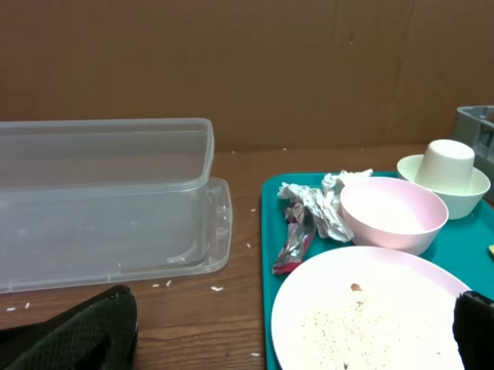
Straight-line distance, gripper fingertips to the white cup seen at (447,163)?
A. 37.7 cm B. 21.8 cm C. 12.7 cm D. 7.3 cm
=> A.
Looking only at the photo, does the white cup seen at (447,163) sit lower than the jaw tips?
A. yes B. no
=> B.
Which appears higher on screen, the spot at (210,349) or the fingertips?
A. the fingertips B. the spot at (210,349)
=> A.
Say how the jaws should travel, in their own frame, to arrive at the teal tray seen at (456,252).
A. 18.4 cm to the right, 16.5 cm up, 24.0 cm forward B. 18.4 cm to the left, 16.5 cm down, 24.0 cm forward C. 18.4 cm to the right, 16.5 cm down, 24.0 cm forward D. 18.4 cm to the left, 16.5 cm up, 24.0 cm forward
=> C.
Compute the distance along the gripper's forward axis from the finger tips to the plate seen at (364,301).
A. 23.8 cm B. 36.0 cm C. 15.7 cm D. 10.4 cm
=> C.
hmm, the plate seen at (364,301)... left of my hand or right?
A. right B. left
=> A.
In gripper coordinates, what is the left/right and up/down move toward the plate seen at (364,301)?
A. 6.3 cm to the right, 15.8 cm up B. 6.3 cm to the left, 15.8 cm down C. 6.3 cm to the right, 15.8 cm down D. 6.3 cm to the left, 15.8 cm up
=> C.
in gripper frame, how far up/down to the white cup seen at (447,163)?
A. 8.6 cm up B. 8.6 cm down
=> B.
